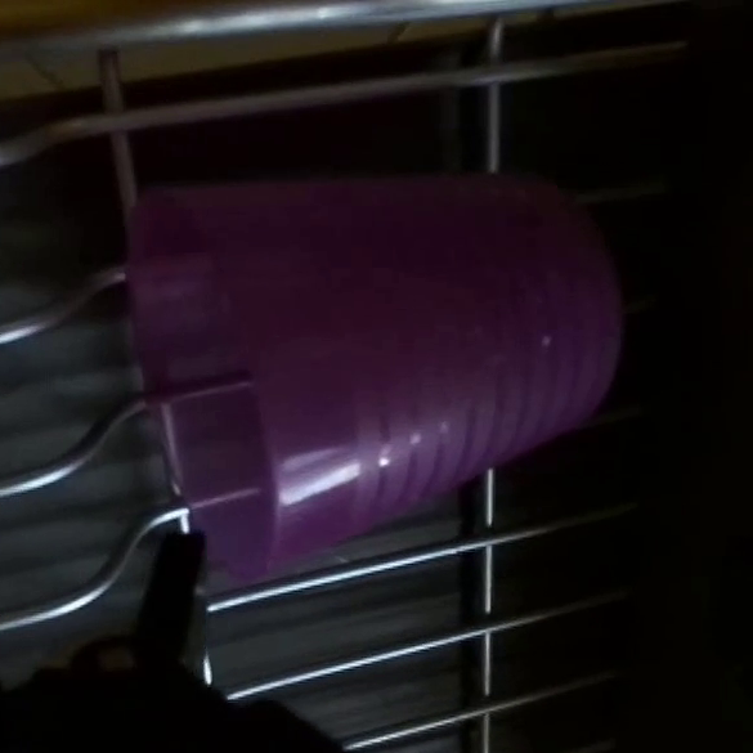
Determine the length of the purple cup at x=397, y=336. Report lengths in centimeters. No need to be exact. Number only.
10
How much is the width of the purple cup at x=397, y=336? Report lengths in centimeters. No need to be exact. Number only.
6
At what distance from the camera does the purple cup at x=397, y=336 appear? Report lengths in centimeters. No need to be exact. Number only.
16
